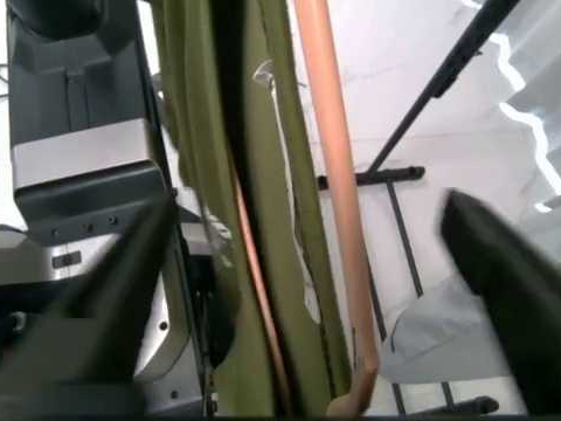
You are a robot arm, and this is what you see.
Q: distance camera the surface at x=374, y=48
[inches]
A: 56.7 in
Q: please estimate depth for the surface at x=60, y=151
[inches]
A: 15.2 in
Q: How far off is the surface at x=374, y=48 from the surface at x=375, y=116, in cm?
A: 30.5 cm
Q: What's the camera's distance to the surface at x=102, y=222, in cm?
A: 39.1 cm
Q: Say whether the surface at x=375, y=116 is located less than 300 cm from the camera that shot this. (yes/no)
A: yes
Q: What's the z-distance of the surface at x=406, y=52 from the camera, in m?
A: 1.449 m
